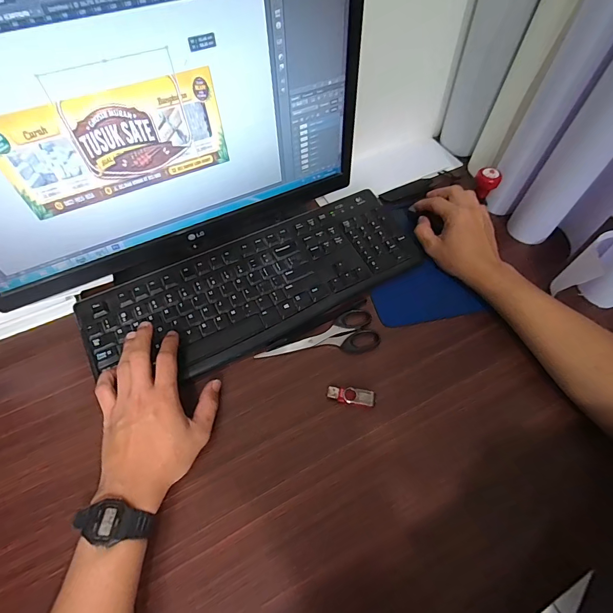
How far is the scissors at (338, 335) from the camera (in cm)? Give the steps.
Edges: (255, 358), (370, 313)
Real span across the line of sight ≈ 15.2 cm
Apparent span = √((370 − 255)² + (358 − 313)²) = 123 px
Focal length ≈ 360 px
Depth = focal length × real span ÷ apparent span = 360 × 15.2 ÷ 123 = 44.5 cm
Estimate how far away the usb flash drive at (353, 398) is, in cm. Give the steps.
Edges: (326, 392), (375, 399)
Real span across the line of sight ≈ 5.6 cm
Apparent span = √((375 − 326)² + (399 − 392)²) = 49 px
Depth = focal length × real span ÷ apparent span = 360 × 5.6 ÷ 49 = 41.1 cm
